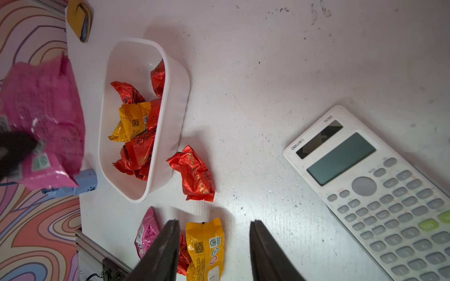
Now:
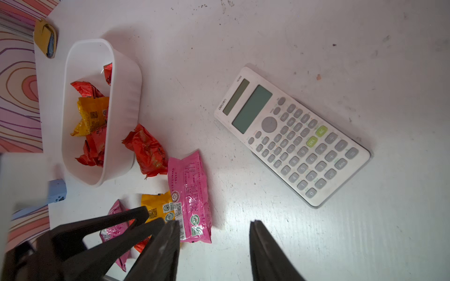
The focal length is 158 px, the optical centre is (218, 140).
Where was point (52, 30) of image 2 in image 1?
[87, 10]
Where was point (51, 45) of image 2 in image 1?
[85, 28]
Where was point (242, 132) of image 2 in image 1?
[321, 184]
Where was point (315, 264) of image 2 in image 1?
out of view
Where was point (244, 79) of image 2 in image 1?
[335, 121]
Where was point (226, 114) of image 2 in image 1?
[301, 157]
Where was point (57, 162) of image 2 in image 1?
[89, 152]
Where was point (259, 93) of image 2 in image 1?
[355, 142]
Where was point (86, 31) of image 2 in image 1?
[124, 17]
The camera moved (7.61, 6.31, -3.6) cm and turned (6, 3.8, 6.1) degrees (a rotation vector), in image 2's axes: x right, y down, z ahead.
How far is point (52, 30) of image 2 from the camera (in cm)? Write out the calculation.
Match in image 1: (87, 10)
Lens distortion: small, but non-square pixels can throw off triangulation
Depth by eye ≈ 45.8 cm
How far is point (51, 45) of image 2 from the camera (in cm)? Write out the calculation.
Match in image 1: (85, 28)
Lens distortion: small, but non-square pixels can throw off triangulation
Depth by eye ≈ 46.6 cm
